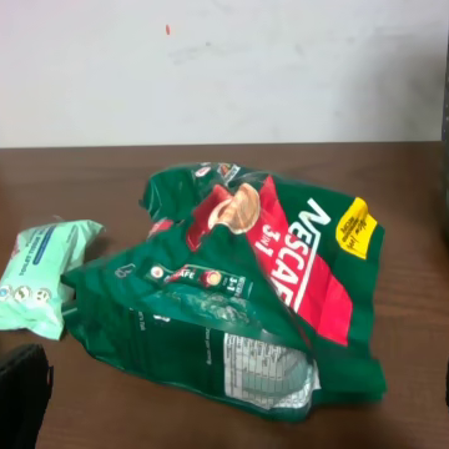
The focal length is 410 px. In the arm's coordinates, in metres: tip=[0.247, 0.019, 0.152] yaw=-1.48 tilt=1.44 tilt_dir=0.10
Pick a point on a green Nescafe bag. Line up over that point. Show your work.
Green Nescafe bag: pixel (225, 311)
Where the gripper would land: below the picture
Gap right in the picture ≈ -0.019 m
Gap up in the picture ≈ 0.106 m
Picture right, in the arm's axes = (cos(yaw), sin(yaw)) = (cos(-1.48), sin(-1.48)) = (0.091, -0.996)
Picture up, in the arm's axes = (-sin(yaw), cos(yaw)) = (0.996, 0.091)
Move = gap right × picture right + gap up × picture up = -0.019 × (0.091, -0.996) + 0.106 × (0.996, 0.091) = (0.104, 0.029) m
Target = tip + move = (0.247, 0.019) + (0.104, 0.029) = (0.351, 0.048) m
Length of the move = √(0.104² + 0.029²) = 0.108 m
Lined up before the move (within 0.02 m)? 0.108 ≥ 0.02, so no
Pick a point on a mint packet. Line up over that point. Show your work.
Mint packet: pixel (23, 306)
Where the gripper would land: below the picture
Gap right in the picture ≈ -0.193 m
Gap up in the picture ≈ 0.173 m
Picture right, in the arm's axes = (cos(yaw), sin(yaw)) = (cos(-1.48), sin(-1.48)) = (0.091, -0.996)
Picture up, in the arm's axes = (-sin(yaw), cos(yaw)) = (0.996, 0.091)
Move = gap right × picture right + gap up × picture up = -0.193 × (0.091, -0.996) + 0.173 × (0.996, 0.091) = (0.155, 0.208) m
Target = tip + move = (0.247, 0.019) + (0.155, 0.208) = (0.402, 0.227) m
Length of the move = √(0.155² + 0.208²) = 0.259 m
Lined up before the move (within 0.02 m)? 0.259 ≥ 0.02, so no
